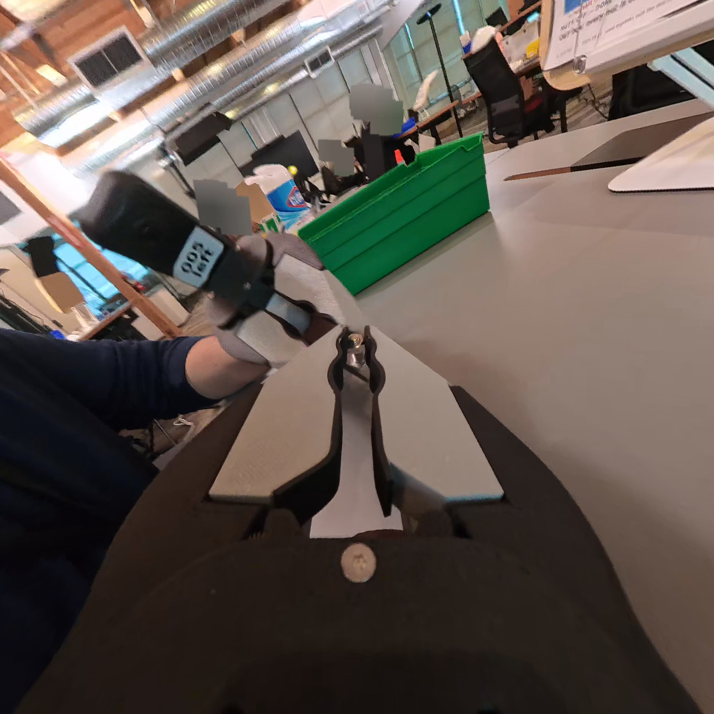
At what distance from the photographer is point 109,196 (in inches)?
6.18

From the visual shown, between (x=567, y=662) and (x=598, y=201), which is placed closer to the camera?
(x=567, y=662)

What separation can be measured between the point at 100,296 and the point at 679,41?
634.2 cm

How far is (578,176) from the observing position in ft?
1.316

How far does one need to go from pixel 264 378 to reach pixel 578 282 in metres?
0.350

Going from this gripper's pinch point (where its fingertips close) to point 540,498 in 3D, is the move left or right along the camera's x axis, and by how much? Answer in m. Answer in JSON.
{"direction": "right", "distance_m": 0.039}

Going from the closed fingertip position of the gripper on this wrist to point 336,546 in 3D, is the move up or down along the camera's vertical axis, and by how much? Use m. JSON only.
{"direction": "down", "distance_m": 0.047}

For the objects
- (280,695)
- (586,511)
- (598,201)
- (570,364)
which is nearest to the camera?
(280,695)

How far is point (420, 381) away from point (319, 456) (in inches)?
1.65

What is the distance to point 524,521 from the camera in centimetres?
6.0

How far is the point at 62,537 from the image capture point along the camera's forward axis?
23.5 cm

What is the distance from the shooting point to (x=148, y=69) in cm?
328.3

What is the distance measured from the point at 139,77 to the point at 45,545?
4.955 m

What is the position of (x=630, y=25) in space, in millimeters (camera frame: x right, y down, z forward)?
(215, -260, 235)

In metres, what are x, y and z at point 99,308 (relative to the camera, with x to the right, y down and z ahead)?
(-4.067, -0.771, 4.724)

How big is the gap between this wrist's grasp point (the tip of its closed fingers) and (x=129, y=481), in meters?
0.306

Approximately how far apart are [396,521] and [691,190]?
37.8 cm

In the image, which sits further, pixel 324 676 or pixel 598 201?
pixel 598 201

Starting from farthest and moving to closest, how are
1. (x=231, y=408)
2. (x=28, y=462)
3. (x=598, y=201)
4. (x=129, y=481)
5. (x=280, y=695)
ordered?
(x=598, y=201), (x=129, y=481), (x=28, y=462), (x=231, y=408), (x=280, y=695)

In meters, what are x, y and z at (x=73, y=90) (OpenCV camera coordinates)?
(-2.991, -2.807, 3.156)

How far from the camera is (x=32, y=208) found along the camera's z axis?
3.662m

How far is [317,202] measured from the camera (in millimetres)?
2007

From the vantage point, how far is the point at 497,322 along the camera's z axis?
261 mm

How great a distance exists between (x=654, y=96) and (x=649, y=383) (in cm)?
232.7

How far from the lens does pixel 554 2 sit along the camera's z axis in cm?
28.5

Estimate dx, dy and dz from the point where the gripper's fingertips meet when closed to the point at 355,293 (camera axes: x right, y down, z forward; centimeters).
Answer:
(-0.2, -8.4, 31.6)

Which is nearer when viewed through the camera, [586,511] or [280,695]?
[280,695]
